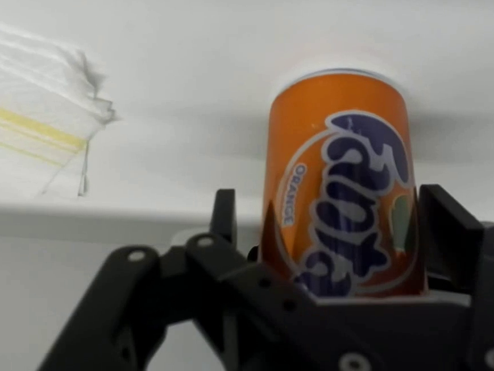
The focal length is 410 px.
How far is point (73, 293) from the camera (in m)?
0.379
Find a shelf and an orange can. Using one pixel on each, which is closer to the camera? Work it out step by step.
Shelf: pixel (179, 149), depth ≈ 22.3 cm
Orange can: pixel (338, 177), depth ≈ 13.5 cm
Depths: 13.5 < 22.3
Answer: orange can
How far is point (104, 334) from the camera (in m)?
0.085
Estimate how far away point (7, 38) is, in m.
0.158
